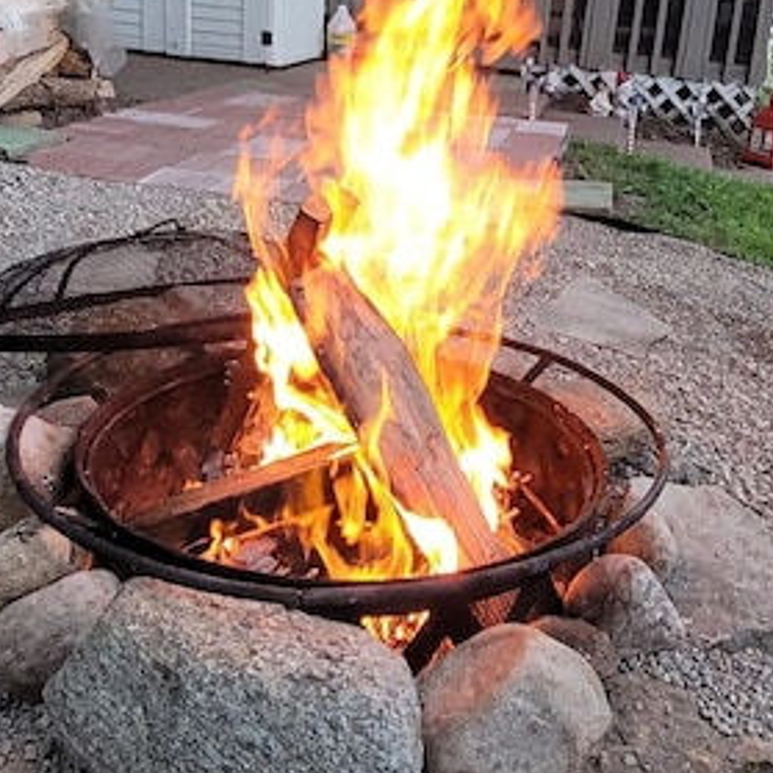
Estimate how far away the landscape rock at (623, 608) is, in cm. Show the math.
Edge pixels: (578, 571), (685, 636)
Real size ~ 19.4 cm
Size in pixels = sqrt((685 - 578)**2 + (636 - 571)**2) = 125 px
Focal length ~ 1080 px
Depth = focal length * real size / size in pixels = 1080 * 19.4 / 125 = 167.6 cm
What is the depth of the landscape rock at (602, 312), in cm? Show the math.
Edge pixels: (546, 301), (667, 337)
Real size ~ 35.8 cm
Size in pixels = sqrt((667 - 546)**2 + (337 - 301)**2) = 126 px
Depth = focal length * real size / size in pixels = 1080 * 35.8 / 126 = 306.9 cm
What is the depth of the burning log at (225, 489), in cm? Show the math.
Edge pixels: (133, 529), (345, 446)
Real size ~ 35.4 cm
Size in pixels = sqrt((345 - 133)**2 + (529 - 446)**2) = 228 px
Depth = focal length * real size / size in pixels = 1080 * 35.4 / 228 = 167.7 cm
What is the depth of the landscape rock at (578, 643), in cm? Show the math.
Edge pixels: (541, 617), (615, 673)
Real size ~ 14.0 cm
Size in pixels = sqrt((615 - 541)**2 + (673 - 617)**2) = 93 px
Depth = focal length * real size / size in pixels = 1080 * 14.0 / 93 = 162.6 cm
